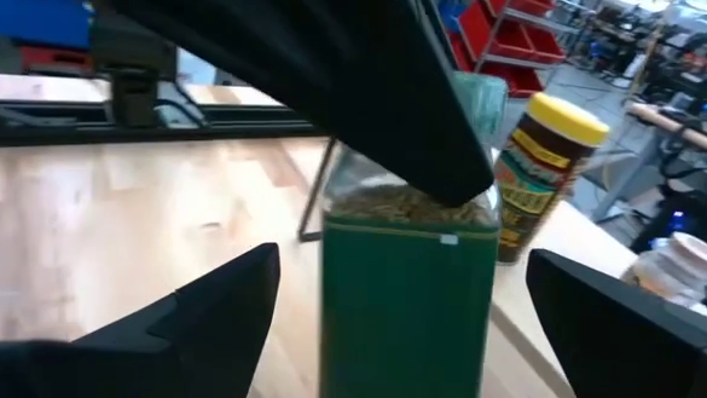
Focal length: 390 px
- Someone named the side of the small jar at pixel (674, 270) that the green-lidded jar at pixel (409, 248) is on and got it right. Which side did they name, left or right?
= left
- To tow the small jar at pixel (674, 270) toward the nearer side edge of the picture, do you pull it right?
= yes
